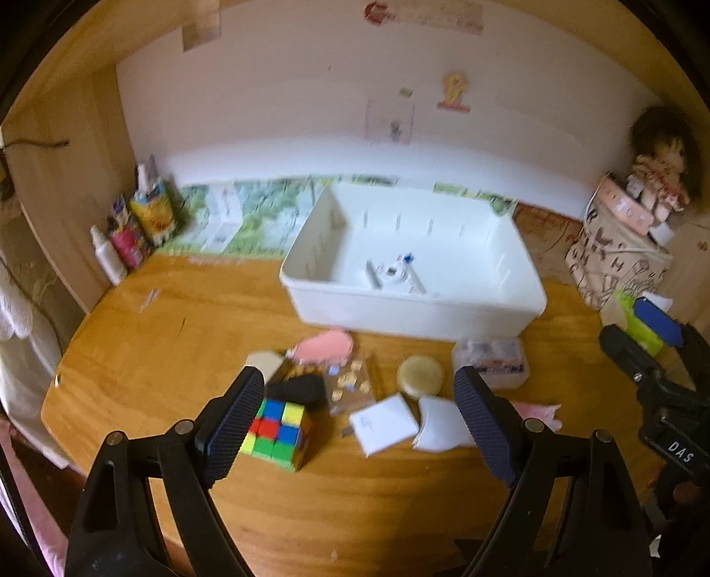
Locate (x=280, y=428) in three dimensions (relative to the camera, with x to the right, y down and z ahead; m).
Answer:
(-0.066, 0.122, 0.211)

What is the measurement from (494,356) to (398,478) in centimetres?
17.3

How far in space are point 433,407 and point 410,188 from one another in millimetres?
343

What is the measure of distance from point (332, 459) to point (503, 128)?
501 mm

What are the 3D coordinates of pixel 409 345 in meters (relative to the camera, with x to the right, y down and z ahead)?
(0.068, 0.072, 0.333)

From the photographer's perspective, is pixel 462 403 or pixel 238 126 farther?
pixel 238 126

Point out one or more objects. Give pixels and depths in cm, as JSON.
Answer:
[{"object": "multicoloured plastic puzzle cube", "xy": [278, 429], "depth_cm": 21.1}, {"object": "round gold compact", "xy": [420, 376], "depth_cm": 28.7}, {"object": "white rectangular plastic bin", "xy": [413, 306], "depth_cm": 28.5}, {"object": "wooden tabletop", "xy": [155, 351], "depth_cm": 31.7}, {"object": "white card", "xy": [384, 424], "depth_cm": 24.0}]

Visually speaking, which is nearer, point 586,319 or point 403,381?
point 403,381

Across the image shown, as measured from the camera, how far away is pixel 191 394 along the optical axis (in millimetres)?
278

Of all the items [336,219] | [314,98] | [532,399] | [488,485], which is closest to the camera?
[488,485]

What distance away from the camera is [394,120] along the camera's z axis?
356mm

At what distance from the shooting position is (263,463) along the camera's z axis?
0.230 metres

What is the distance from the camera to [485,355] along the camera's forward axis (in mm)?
283

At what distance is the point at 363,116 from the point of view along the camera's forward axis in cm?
35.8

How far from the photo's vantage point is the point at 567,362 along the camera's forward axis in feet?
0.989

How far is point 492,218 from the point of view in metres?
0.435

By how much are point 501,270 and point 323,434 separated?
0.356 metres

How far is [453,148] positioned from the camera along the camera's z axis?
0.370 m
